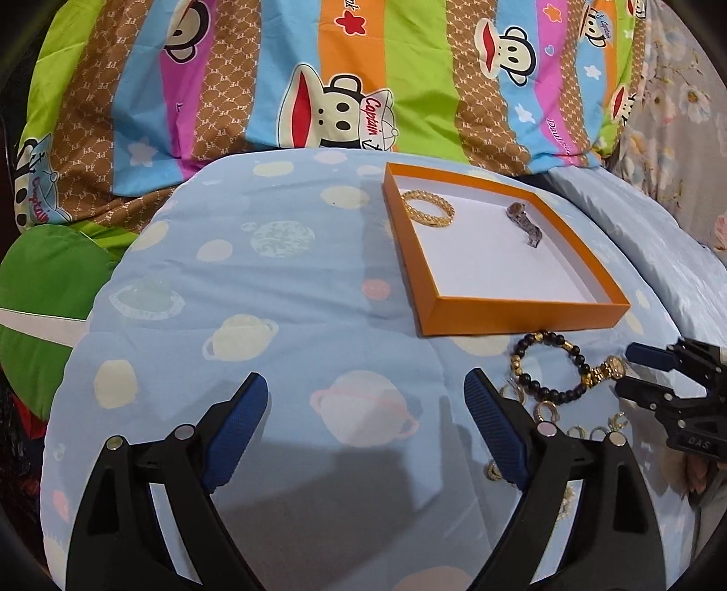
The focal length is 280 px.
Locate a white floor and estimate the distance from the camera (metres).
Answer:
(509,272), 0.218 metres

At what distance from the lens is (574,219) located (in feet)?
1.169

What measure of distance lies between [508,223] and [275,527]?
0.340 meters

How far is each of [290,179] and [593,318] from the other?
33.1cm

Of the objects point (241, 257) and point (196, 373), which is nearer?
point (196, 373)

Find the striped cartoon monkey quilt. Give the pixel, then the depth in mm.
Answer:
(345, 82), 387 mm

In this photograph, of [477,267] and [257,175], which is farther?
[257,175]

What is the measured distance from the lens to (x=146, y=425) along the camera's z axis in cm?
10.0

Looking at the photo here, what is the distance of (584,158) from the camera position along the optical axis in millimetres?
549

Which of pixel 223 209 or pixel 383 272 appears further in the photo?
pixel 223 209

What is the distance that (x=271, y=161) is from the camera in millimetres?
329

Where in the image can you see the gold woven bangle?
(428, 208)

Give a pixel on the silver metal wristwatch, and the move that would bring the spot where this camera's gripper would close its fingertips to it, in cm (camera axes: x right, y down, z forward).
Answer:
[524,223], offset (18.8, -11.9, 14.9)

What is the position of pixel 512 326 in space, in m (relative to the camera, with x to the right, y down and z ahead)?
(0.096, 0.020, 0.162)

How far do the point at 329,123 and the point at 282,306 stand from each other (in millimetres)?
368

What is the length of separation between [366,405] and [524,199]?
1.088 feet

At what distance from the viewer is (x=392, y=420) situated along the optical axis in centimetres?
12.6

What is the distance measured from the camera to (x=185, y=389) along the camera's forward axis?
0.392 feet

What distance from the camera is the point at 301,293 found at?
0.578 ft

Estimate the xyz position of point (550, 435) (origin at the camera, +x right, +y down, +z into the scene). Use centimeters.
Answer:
(5.7, 4.2, 6.2)

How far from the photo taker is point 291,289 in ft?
0.580
